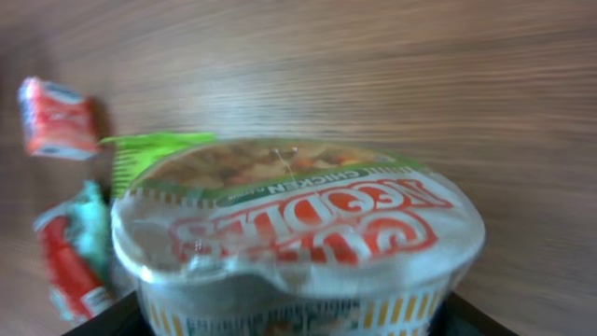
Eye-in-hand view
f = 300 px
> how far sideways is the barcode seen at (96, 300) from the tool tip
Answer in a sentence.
That's 15.2 cm left.
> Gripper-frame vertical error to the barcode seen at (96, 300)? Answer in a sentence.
The barcode seen at (96, 300) is 11.6 cm down.
